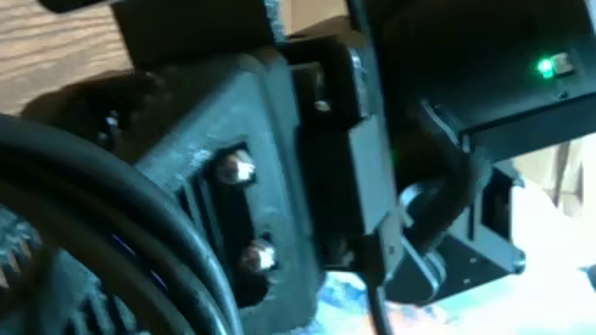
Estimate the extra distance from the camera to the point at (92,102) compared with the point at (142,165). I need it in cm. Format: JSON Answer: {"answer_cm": 4.1}
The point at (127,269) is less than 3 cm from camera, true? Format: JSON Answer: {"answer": false}
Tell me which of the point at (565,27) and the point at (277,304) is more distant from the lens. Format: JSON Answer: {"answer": "point at (565,27)"}
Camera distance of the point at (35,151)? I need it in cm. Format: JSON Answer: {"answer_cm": 7.3}
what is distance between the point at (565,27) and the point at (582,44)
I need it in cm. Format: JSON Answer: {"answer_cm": 0.7}
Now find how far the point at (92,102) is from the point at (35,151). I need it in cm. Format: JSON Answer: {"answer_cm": 7.4}
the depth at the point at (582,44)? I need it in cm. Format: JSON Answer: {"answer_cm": 16.6}
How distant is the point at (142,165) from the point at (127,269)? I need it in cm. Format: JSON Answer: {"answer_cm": 2.9}
